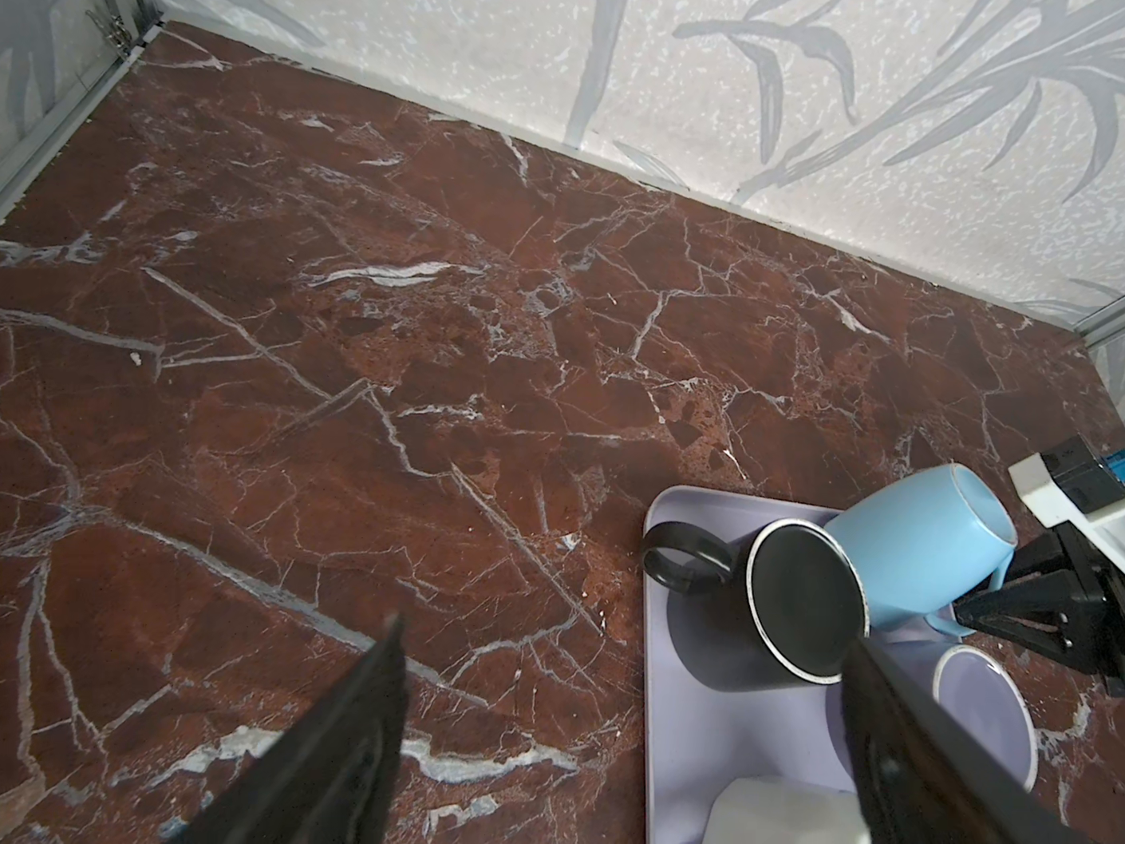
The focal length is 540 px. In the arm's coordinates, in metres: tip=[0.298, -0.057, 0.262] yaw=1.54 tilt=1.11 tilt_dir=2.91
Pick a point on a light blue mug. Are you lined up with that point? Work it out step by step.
Light blue mug: pixel (928, 532)
Where the gripper would land if lowered straight down: (452, 726)
Error right in the image: about 0.280 m
Error up in the image: about 0.103 m
Image right, in the arm's axes = (cos(yaw), sin(yaw)) = (cos(1.54), sin(1.54)) = (0.031, 1.000)
Image up, in the arm's axes = (-sin(yaw), cos(yaw)) = (-1.000, 0.031)
Move = error right * image right + error up * image up = 0.280 * (0.031, 1.000) + 0.103 * (-1.000, 0.031) = (-0.094, 0.283) m
Goal = tip + move = (0.298, -0.057) + (-0.094, 0.283) = (0.204, 0.226) m
Length of the move = sqrt((-0.094)^2 + 0.283^2) = 0.298 m
Lined up (within 0.02 m)? 0.298 >= 0.02, so no
